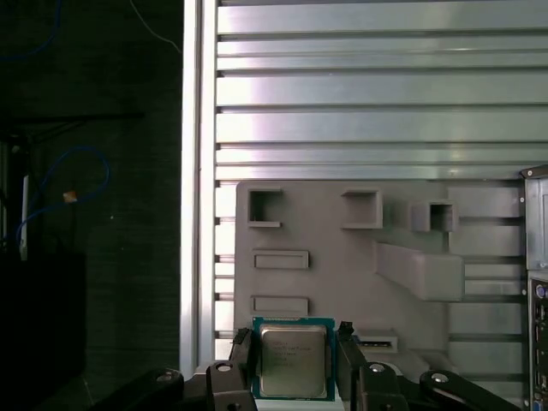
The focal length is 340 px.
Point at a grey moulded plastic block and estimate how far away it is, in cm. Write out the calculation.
Pixel: (432, 277)
Opposite edges: (416, 295), (423, 252)
Span in the image = √((423 - 416)² + (295 - 252)²) = 44 px
True span ≈ 2.8 cm
Depth = focal length · true span / span in the image = 340 · 2.8 / 44 = 21.6 cm
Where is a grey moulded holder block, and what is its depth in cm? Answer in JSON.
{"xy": [362, 200], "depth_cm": 34.8}
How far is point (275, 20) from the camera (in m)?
0.368
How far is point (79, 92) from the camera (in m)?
1.279
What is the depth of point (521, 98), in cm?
35.1
